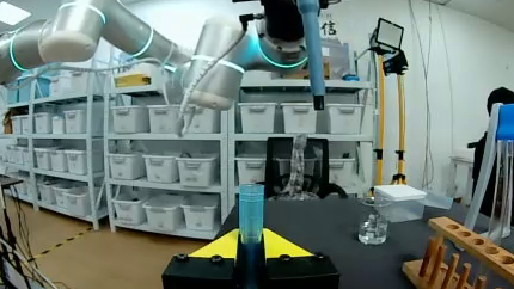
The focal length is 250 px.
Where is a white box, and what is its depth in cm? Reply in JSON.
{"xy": [197, 171], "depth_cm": 191.0}
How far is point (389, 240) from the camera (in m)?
0.420
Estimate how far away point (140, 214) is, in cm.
202.3
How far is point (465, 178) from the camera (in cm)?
207.3
